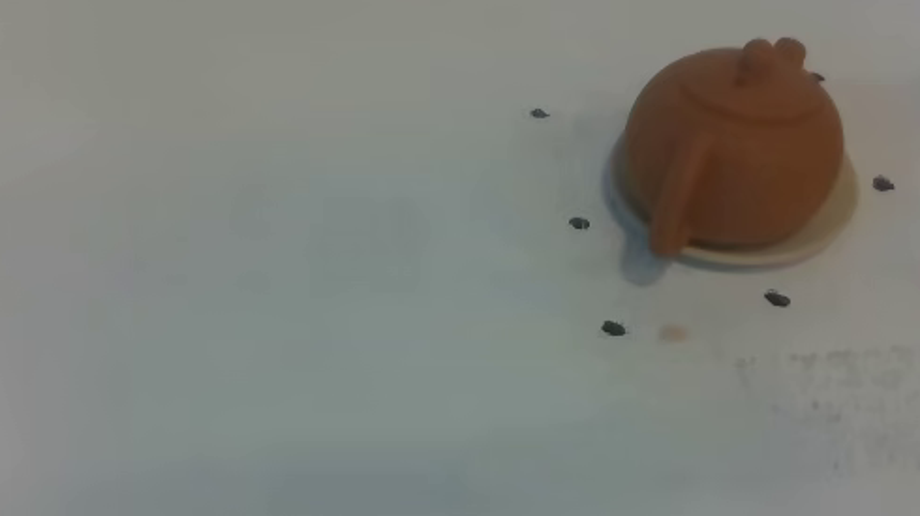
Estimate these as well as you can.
Can you estimate how wide the teapot actually is?
[1] 1.3 cm
[2] 8.4 cm
[3] 2.4 cm
[4] 4.5 cm
2
Guess how far the teapot is from the lens.
[1] 92.3 cm
[2] 43.1 cm
2
